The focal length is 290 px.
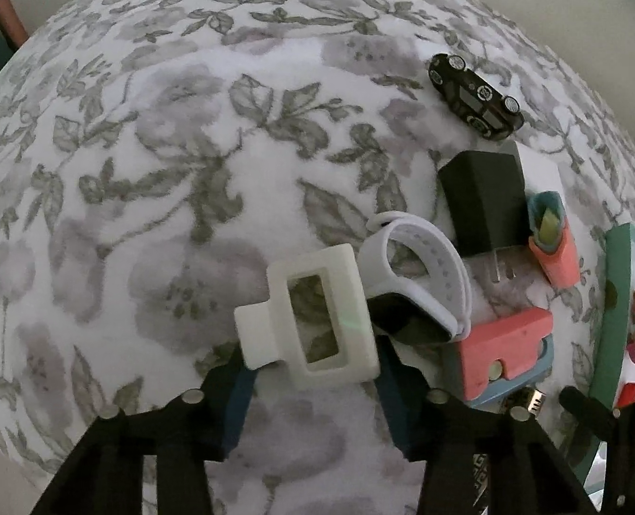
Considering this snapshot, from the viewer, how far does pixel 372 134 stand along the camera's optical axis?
15.1 cm

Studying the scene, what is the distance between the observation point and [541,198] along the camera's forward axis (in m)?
0.12

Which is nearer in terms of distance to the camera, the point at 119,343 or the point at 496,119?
the point at 119,343

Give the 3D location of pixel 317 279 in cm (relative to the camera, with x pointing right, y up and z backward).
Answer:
(0.0, -1.0, -13.0)

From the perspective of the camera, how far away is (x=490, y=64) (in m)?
0.17

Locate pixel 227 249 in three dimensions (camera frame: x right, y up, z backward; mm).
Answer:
(-42, 4, -130)

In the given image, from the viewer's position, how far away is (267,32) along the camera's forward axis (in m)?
0.17

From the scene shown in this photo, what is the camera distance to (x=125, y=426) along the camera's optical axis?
60 mm

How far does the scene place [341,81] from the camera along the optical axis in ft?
0.52

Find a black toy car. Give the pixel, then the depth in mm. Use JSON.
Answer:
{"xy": [472, 96], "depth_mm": 141}

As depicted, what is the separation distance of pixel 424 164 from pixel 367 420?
0.14 meters

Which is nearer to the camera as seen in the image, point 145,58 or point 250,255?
point 250,255

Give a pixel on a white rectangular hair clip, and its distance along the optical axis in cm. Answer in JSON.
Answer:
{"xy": [313, 316], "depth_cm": 12.7}

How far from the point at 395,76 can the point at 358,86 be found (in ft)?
0.10

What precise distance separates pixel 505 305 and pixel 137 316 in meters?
0.20

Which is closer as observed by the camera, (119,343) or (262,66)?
(119,343)

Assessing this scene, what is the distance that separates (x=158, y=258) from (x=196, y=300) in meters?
0.03

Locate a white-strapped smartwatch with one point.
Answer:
[420,284]

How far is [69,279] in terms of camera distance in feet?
0.39

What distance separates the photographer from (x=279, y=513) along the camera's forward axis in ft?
0.34

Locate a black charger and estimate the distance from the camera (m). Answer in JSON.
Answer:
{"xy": [481, 200], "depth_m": 0.118}
